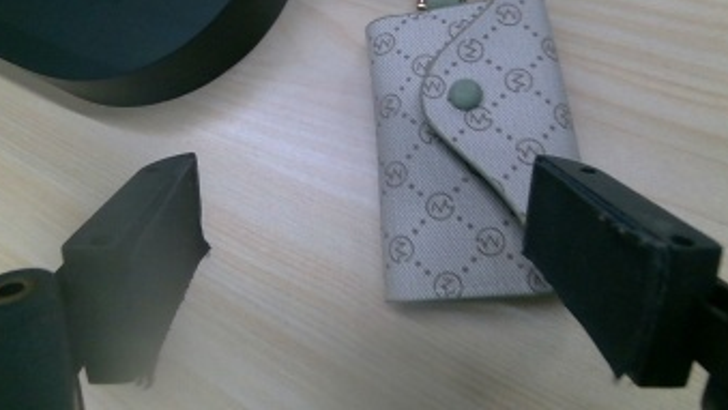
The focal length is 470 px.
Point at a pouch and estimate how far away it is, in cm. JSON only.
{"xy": [473, 153], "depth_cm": 13.9}
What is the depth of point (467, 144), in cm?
14.0
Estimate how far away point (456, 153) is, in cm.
14.2
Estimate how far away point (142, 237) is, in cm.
6.9
